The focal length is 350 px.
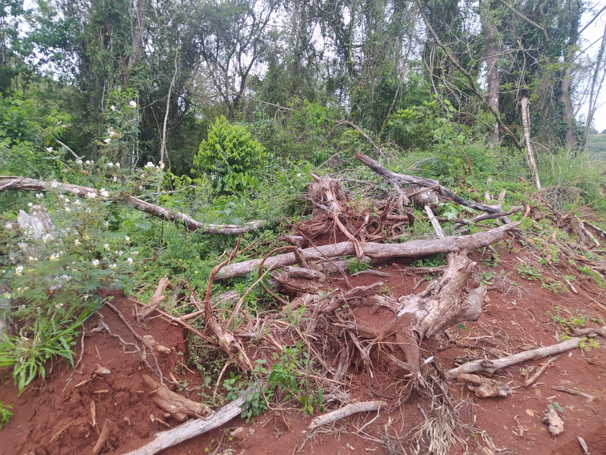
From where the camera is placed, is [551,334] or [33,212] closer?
[33,212]

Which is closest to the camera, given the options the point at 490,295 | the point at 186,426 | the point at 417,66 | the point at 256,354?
the point at 186,426

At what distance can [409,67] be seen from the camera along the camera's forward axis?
31.7 ft

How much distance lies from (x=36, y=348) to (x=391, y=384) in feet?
7.19

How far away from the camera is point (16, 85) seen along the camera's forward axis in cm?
1058

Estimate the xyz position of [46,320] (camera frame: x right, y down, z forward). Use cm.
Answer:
(-149, 54, 204)

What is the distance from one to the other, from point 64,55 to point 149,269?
1090cm

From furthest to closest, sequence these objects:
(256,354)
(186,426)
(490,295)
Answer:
(490,295)
(256,354)
(186,426)

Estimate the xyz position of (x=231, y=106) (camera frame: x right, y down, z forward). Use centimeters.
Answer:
(-247, -415, 1209)

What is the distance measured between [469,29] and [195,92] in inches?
346

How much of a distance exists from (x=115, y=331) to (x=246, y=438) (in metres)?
1.07

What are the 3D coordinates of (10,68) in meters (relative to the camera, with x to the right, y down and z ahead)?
(-8.57, -4.65, 10.29)

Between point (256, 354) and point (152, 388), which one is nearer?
point (152, 388)

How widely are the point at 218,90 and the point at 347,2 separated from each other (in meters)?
4.96

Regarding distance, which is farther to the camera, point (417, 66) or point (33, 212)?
point (417, 66)

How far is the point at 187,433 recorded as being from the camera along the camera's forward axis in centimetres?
205

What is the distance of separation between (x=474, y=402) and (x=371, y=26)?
10.3 m

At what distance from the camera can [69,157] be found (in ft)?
30.1

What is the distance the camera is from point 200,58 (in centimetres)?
1304

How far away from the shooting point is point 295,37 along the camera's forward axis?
11.0 metres

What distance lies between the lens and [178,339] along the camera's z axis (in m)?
2.56

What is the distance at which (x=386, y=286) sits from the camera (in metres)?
3.63

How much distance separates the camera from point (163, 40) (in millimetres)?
11570
